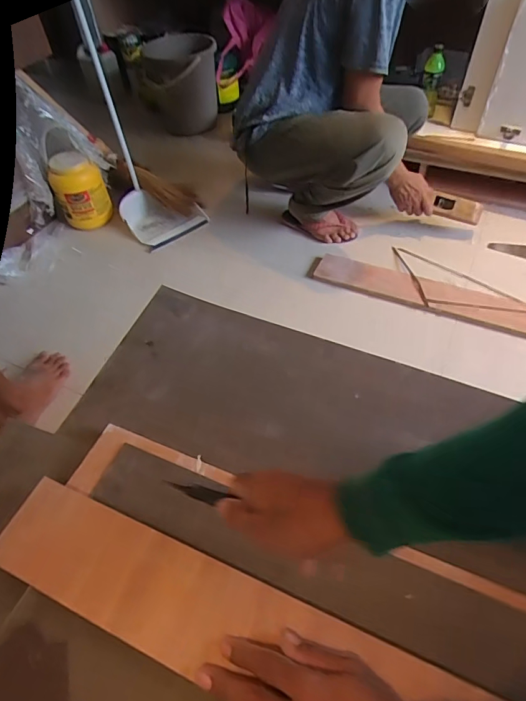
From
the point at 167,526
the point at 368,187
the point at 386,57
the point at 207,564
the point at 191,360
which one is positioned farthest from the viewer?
the point at 368,187

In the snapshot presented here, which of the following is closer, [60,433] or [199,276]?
[60,433]

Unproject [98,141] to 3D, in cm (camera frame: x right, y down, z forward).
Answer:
(-51.3, -65.1, 135.8)

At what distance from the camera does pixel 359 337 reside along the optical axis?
46.91 inches

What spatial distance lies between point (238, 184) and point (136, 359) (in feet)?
4.113

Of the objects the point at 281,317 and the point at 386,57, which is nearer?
the point at 386,57

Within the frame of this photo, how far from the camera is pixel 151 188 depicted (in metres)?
1.415

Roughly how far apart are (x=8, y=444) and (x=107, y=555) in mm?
236

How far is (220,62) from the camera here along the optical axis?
69.32 inches

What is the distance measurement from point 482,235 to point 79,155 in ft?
4.099

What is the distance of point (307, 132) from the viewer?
1060 mm

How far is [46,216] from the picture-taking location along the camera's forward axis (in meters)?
1.364

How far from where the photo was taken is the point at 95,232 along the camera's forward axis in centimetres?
139.2

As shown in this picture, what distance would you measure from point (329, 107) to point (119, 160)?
721 mm

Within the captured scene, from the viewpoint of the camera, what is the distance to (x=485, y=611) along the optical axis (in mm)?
434

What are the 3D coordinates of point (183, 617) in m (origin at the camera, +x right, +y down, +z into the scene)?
(-0.078, 0.264, 0.431)

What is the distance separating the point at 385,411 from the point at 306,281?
2.390ft

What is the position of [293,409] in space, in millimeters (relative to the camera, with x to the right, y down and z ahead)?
(42, 82, 599)

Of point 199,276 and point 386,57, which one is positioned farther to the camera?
point 199,276

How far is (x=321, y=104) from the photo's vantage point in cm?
109.9

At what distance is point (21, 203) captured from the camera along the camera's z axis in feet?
4.294

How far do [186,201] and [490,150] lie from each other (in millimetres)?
1005

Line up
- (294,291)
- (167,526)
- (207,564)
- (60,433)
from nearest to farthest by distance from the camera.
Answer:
(207,564) → (167,526) → (60,433) → (294,291)
